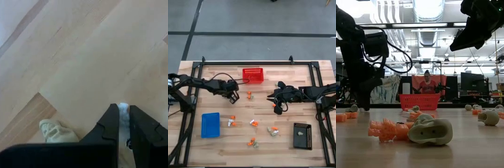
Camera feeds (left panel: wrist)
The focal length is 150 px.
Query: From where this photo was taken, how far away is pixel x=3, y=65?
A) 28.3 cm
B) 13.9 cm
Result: B) 13.9 cm
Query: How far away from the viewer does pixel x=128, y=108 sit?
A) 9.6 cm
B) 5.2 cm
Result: A) 9.6 cm
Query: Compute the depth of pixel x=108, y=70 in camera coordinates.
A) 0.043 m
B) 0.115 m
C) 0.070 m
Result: B) 0.115 m
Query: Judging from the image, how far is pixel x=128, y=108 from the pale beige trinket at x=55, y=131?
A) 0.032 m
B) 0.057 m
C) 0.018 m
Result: B) 0.057 m
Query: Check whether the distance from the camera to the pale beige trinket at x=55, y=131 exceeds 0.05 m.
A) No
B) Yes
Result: B) Yes
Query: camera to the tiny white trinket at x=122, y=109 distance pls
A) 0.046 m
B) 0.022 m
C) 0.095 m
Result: C) 0.095 m
